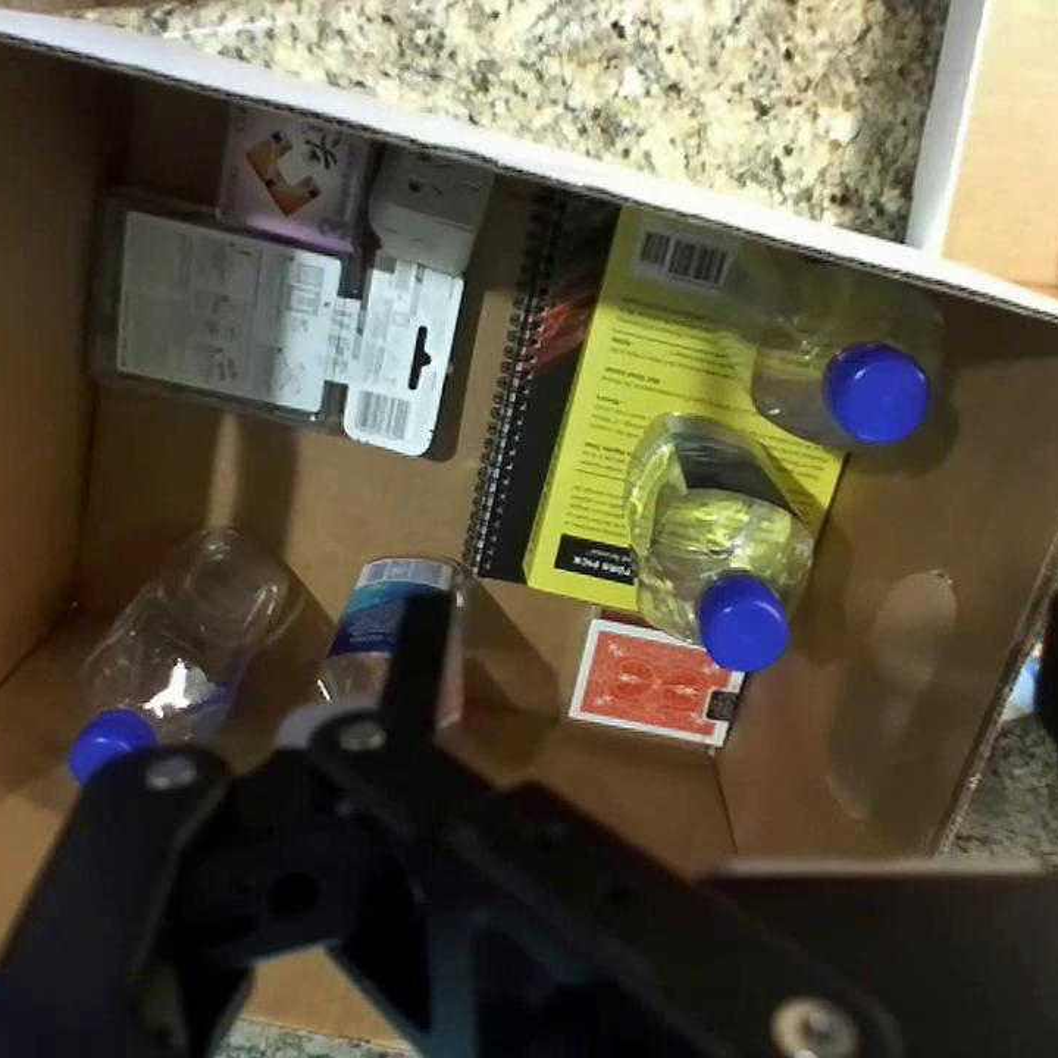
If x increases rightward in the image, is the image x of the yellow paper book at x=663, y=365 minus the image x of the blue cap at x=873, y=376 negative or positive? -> negative
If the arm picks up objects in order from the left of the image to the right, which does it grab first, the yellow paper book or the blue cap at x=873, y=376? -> the yellow paper book
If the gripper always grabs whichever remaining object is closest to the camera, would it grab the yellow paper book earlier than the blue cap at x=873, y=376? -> no
